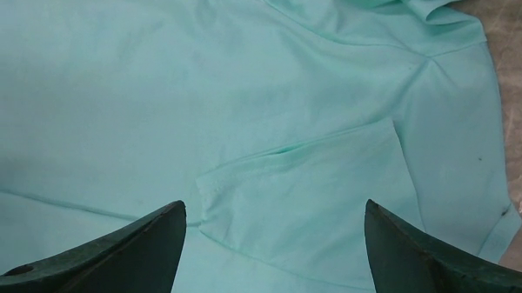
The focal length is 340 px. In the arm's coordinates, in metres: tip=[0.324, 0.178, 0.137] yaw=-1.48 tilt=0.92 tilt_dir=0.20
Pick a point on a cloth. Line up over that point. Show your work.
Cloth: at (283, 107)
Where the gripper would land: (302, 198)
Offset right in the picture ≈ -0.015 m
Offset up in the picture ≈ 0.074 m
Picture right, in the arm's axes = (cos(yaw), sin(yaw)) = (cos(-1.48), sin(-1.48)) = (0.091, -0.996)
Picture up, in the arm's axes = (-sin(yaw), cos(yaw)) = (0.996, 0.091)
Move = offset right × picture right + offset up × picture up = -0.015 × (0.091, -0.996) + 0.074 × (0.996, 0.091) = (0.072, 0.022) m
Goal = tip + move = (0.324, 0.178) + (0.072, 0.022) = (0.396, 0.200) m
Distance to move = √(0.072² + 0.022²) = 0.075 m
Lined up before the move (within 0.02 m)? 0.075 ≥ 0.02, so no
